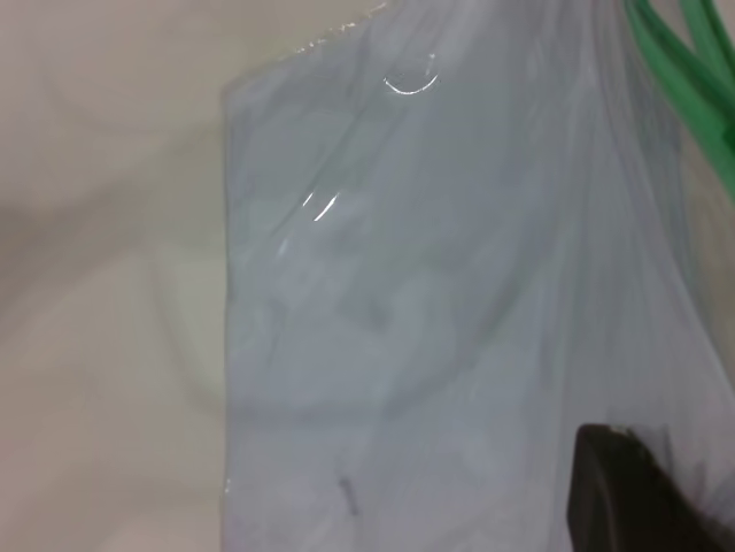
point column 170, row 427 depth (from camera) - 11.7 in.
depth gap point column 155, row 275 vs point column 168, row 414 - 1.8 in.
depth of point column 154, row 500 - 11.1 in.
depth reading for point column 68, row 163 - 16.7 in.
point column 170, row 427–point column 61, row 392 distance - 2.9 in.
